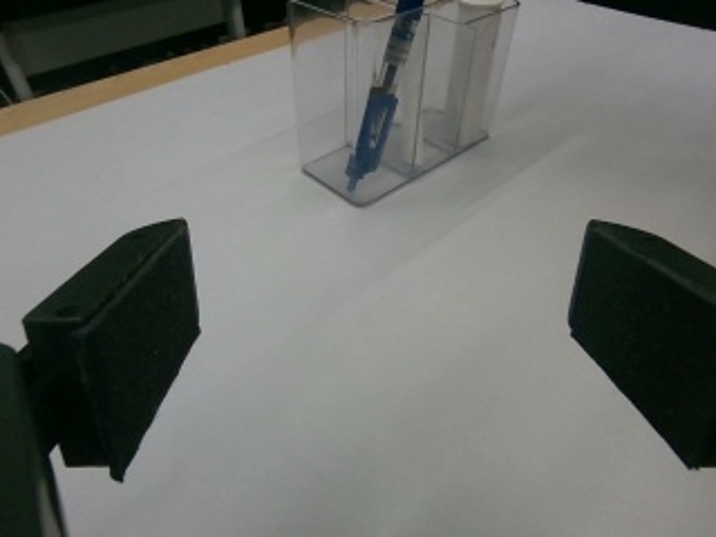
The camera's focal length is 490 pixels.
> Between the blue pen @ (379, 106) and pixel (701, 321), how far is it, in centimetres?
20.1 cm
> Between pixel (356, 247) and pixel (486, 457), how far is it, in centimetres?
12.4 cm
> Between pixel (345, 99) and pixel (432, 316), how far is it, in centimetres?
11.7 cm
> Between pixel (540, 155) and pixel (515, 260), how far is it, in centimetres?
11.0 cm
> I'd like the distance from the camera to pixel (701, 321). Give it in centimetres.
7.4 cm
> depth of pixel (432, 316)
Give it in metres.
0.226 m
